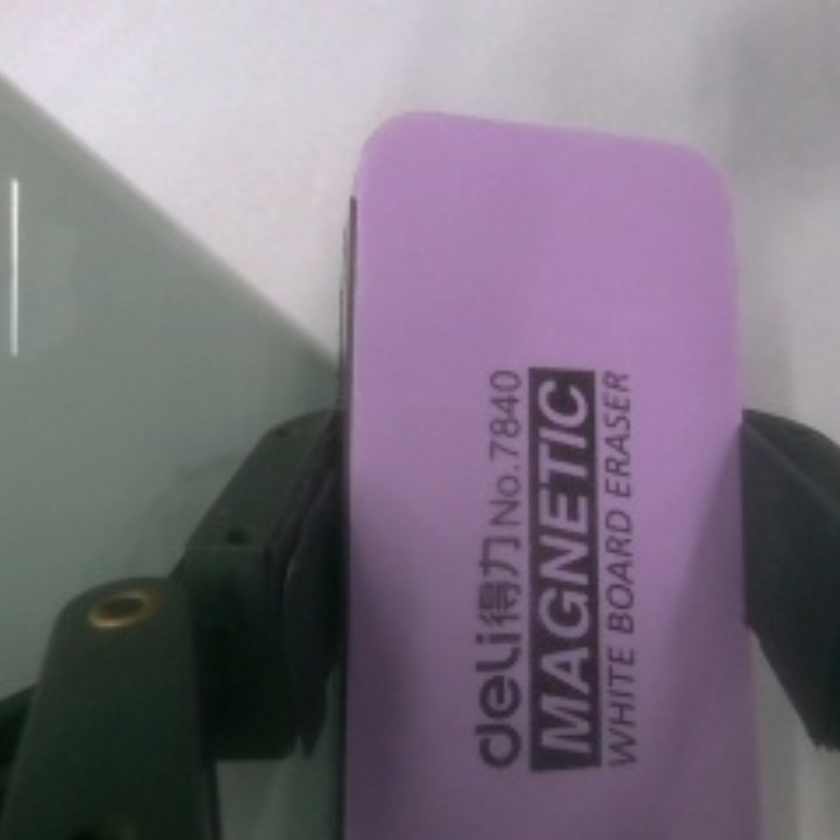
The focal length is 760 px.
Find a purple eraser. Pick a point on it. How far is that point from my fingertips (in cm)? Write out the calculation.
Where the fingertips would meet: at (527, 470), depth ≈ 11.4 cm
Purple eraser: at (551, 726), depth ≈ 7.8 cm
Ahead = object depth − fingertip depth = 7.8 − 11.4 = -3.6 cm
Right of the fingertips ≈ 0.0 cm
Down from the fingertips ≈ 2.4 cm
Total distance = √(ahead² + right² + down²) = √((-3.6)² + 0.0² + 2.4²) = 4.3 cm
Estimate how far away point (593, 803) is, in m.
0.077
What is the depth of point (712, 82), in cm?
21.2
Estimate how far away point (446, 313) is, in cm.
8.2
